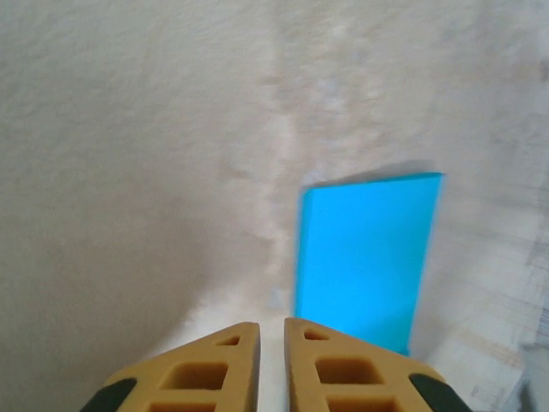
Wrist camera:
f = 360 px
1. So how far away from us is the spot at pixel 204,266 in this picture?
roughly 9.6 centimetres
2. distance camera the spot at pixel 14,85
roughly 6.0 centimetres
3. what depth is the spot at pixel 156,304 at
roughly 8.8 centimetres
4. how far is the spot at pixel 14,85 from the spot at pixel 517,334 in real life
roughly 58.3 centimetres
